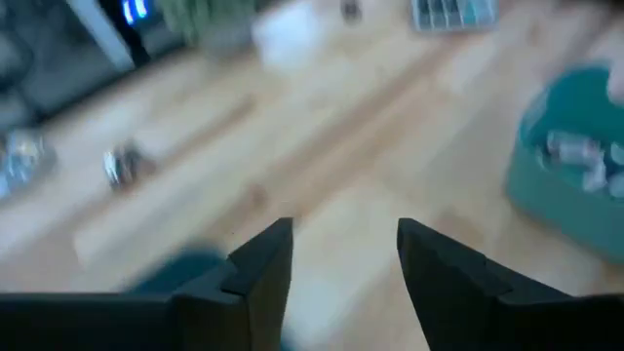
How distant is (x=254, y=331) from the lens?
0.065 m

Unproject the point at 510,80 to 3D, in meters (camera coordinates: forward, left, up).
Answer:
(0.362, -0.226, 0.114)

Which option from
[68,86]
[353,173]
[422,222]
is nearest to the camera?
[422,222]

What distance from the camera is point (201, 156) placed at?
37.3cm

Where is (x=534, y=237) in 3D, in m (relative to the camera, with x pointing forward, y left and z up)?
(0.266, -0.187, -0.050)

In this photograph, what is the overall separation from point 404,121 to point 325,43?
18.3 centimetres

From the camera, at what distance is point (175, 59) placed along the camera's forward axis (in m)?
0.487

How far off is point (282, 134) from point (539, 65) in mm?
313

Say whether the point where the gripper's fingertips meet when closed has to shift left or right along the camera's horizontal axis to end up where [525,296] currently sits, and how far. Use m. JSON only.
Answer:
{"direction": "right", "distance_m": 0.027}

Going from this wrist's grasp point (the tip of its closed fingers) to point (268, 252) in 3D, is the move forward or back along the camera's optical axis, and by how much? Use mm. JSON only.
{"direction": "back", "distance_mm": 32}

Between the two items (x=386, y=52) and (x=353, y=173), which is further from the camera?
(x=386, y=52)

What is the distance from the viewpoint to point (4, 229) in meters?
0.358

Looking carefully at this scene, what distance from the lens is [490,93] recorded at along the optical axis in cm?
35.7

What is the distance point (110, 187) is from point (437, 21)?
476 millimetres

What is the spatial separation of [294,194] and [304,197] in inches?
0.44

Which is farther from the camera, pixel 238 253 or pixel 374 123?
pixel 374 123

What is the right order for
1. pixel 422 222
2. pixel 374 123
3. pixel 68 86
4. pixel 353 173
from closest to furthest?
pixel 422 222
pixel 353 173
pixel 374 123
pixel 68 86

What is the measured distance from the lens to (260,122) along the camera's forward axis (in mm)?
387

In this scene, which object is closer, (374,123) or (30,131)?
(374,123)

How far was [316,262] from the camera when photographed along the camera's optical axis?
0.284 m

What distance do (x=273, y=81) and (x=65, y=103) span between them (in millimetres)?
322

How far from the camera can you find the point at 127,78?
48.0 centimetres

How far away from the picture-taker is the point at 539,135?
280 mm

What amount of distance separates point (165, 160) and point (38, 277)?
6.71 inches

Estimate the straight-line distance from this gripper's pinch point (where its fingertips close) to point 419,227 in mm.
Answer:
27

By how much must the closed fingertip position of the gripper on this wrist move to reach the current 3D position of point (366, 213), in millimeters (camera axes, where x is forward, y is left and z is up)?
(193, -39, -14)

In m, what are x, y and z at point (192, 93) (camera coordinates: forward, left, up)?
(0.437, 0.170, 0.119)
